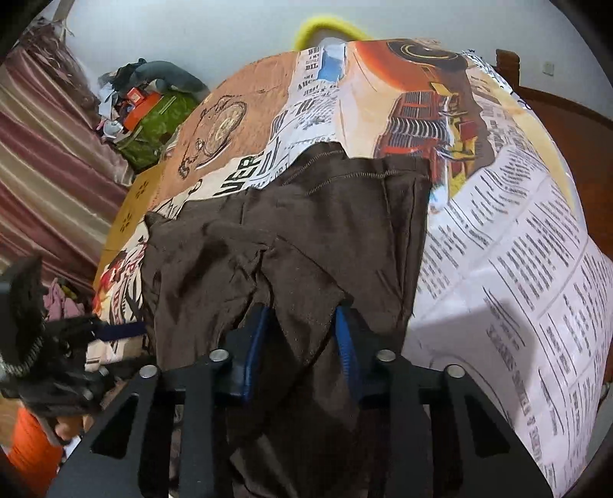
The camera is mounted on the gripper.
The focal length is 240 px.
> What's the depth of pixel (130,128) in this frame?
about 105.7 centimeters
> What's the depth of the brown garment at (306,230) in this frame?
about 13.9 centimeters
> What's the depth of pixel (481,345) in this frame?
about 8.1 centimeters
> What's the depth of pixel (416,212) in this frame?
about 12.2 centimeters
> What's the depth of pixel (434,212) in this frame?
about 12.7 centimeters
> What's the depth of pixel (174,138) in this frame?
about 85.5 centimeters
